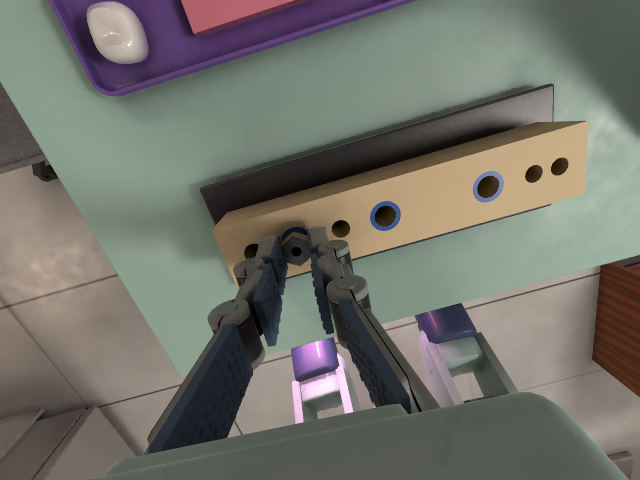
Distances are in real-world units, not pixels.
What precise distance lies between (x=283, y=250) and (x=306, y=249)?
0.56 inches

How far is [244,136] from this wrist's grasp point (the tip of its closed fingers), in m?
0.118

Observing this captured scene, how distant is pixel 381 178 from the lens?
0.630ft

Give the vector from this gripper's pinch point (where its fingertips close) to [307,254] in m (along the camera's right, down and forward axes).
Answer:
(0.006, -0.004, 0.013)

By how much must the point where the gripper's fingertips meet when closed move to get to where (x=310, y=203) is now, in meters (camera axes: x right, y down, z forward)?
(0.007, -0.037, 0.019)

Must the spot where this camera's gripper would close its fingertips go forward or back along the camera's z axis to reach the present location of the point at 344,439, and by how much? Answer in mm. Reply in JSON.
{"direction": "back", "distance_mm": 128}

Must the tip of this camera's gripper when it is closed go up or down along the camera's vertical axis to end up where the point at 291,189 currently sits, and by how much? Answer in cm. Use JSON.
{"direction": "up", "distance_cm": 5.3}

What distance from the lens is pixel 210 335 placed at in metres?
0.290

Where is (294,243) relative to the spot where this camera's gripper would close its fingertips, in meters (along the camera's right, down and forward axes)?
(-0.002, -0.011, 0.010)

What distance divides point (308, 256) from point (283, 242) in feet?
0.059

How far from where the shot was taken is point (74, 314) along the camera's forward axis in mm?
1225

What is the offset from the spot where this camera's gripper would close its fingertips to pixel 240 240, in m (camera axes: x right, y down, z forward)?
(-0.040, -0.013, 0.026)

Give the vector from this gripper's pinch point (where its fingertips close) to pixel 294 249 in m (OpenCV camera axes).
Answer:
(-0.003, -0.007, 0.023)

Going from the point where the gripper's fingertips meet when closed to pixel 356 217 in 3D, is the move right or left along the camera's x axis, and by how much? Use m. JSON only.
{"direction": "right", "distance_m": 0.038}

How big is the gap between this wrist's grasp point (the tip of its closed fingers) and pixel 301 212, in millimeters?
38

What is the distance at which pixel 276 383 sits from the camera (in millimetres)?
1429

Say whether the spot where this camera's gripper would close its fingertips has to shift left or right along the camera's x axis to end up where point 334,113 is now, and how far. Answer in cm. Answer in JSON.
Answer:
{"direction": "right", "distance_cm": 2.5}

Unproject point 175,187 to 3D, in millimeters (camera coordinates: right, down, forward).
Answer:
(-118, -43, 236)

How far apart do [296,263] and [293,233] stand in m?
0.019

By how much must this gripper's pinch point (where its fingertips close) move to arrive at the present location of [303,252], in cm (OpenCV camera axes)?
(0.3, -0.5, 1.2)
